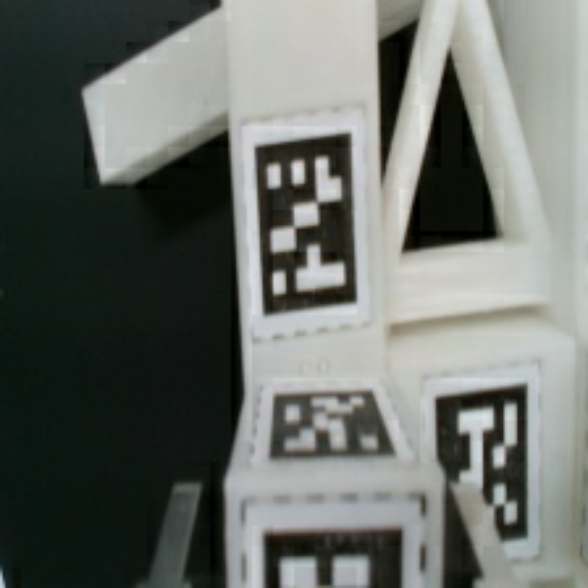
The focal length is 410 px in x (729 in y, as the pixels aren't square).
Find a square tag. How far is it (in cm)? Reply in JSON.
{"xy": [305, 177], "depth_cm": 10.2}
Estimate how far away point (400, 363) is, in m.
0.103
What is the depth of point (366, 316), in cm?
10.3
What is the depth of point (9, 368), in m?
0.192
